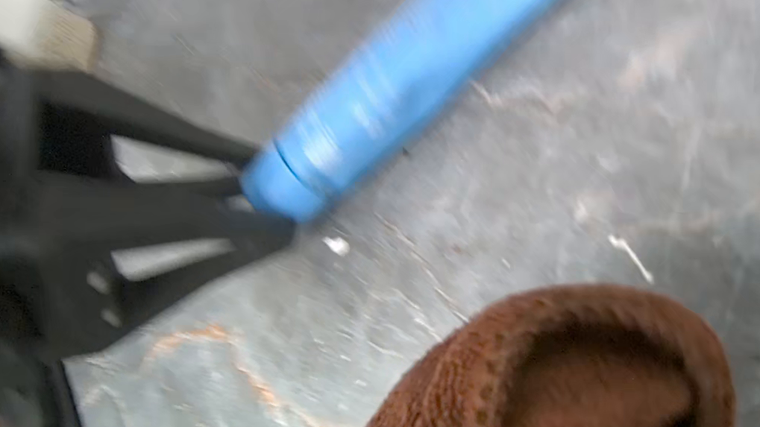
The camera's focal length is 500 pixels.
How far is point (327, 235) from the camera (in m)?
0.21
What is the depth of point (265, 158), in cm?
19.0
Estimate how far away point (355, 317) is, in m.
0.19
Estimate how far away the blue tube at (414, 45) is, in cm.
16.7
